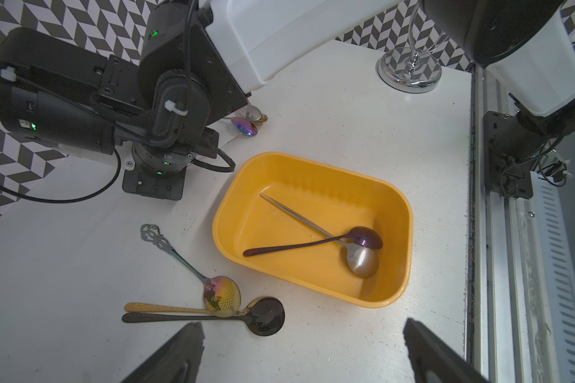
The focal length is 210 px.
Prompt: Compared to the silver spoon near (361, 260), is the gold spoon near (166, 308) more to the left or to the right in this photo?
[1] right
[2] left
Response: [2]

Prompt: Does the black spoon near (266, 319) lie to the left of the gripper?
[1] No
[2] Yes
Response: [2]

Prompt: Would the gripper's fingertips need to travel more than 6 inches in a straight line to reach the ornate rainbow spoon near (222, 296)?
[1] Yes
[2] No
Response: [1]

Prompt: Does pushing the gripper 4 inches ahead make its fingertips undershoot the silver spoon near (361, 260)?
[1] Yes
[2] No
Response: [1]

